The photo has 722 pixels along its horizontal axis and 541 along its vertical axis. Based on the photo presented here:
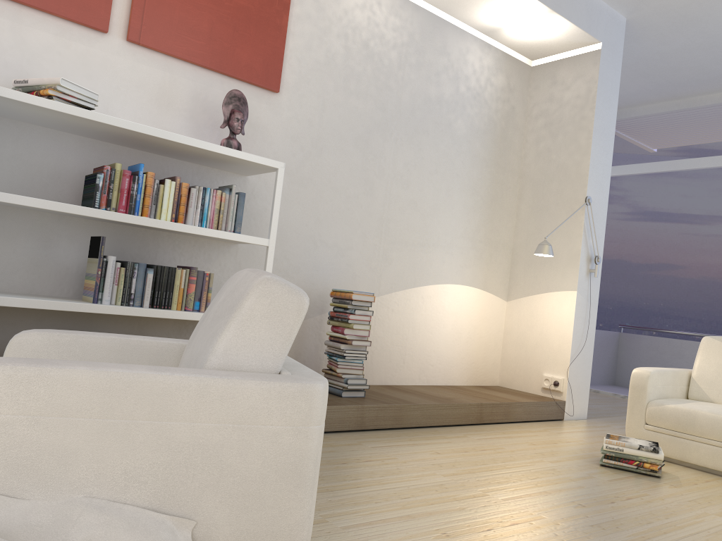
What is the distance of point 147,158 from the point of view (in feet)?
12.0

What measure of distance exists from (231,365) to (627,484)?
256 centimetres

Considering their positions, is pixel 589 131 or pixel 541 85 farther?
pixel 541 85

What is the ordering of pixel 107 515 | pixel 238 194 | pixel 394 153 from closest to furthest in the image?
1. pixel 107 515
2. pixel 238 194
3. pixel 394 153

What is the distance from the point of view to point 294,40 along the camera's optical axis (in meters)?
4.26

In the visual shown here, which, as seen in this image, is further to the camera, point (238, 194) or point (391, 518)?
point (238, 194)

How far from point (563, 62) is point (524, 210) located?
1.37m

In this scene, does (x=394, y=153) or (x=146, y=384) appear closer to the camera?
(x=146, y=384)

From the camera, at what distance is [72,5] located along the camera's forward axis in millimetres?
3336

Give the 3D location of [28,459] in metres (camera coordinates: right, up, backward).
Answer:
(-0.73, -0.42, -1.37)

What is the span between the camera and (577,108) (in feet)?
17.9

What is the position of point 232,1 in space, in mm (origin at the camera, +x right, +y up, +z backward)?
(-806, 1689, -3916)

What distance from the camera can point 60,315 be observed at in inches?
134

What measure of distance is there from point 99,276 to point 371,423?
5.96ft

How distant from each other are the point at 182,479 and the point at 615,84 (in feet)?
17.4

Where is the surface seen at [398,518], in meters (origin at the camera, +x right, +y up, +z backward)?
(0.14, -0.94, -2.36)

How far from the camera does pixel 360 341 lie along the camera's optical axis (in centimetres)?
412

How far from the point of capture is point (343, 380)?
13.4 feet

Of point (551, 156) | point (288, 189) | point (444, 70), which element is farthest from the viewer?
point (551, 156)

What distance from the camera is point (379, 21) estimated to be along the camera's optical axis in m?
4.72

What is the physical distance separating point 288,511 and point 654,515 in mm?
1978

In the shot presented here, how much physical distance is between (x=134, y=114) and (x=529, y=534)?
2.98 metres

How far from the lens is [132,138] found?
3.33 meters
